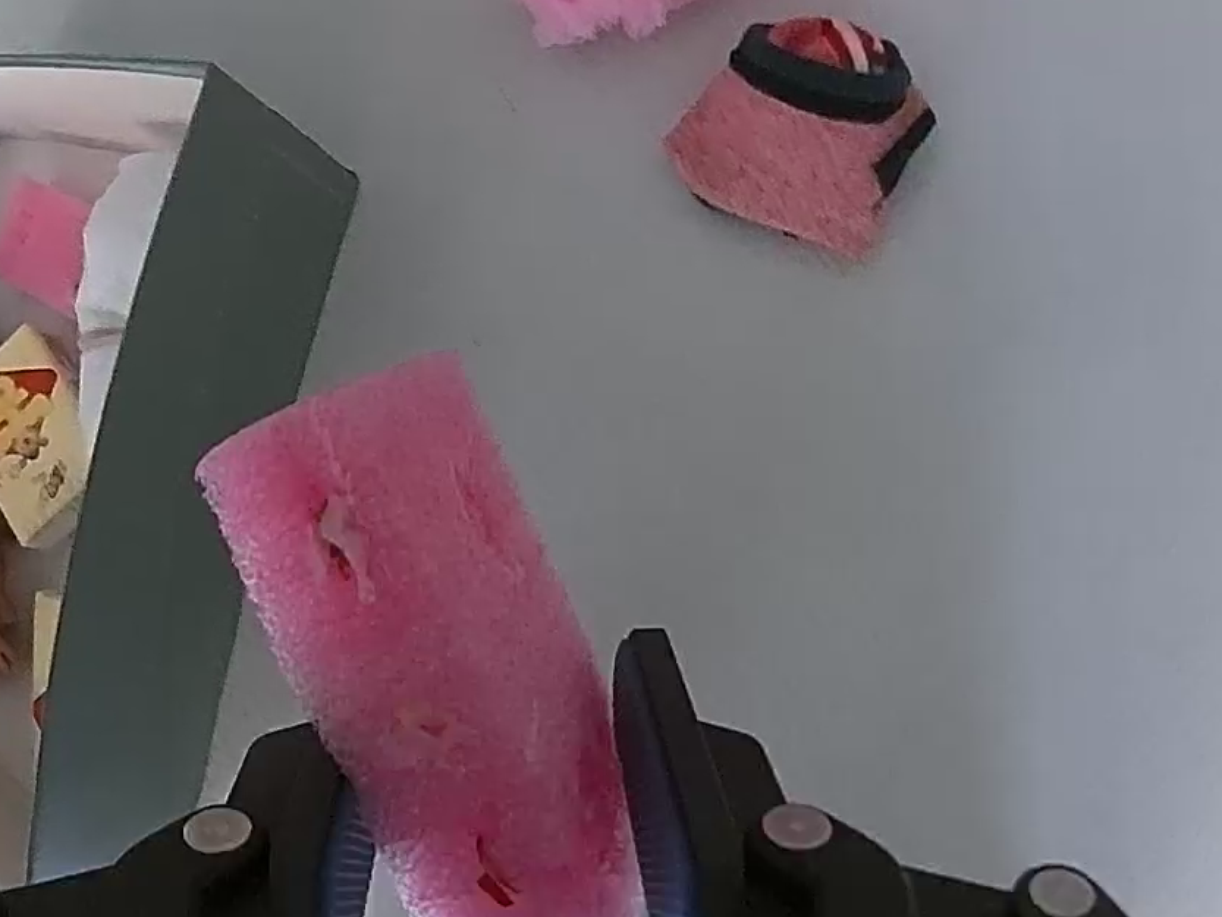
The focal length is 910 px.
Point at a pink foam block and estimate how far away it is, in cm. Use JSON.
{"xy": [423, 678], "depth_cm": 9.2}
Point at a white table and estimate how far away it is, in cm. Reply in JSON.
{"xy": [1186, 458], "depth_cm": 22.2}
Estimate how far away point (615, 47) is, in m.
0.275
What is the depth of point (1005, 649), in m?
0.235
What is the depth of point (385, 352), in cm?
29.1
